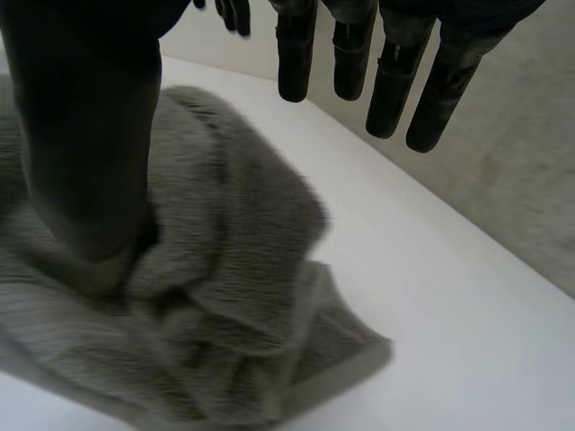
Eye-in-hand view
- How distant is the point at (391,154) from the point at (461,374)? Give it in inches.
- 20.6 inches
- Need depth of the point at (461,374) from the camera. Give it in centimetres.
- 39.3 centimetres
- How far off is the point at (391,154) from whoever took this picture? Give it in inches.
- 31.8 inches
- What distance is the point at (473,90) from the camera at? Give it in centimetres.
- 67.5 centimetres
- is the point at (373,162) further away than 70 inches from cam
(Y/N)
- N
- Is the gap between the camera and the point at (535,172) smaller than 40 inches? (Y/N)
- Y
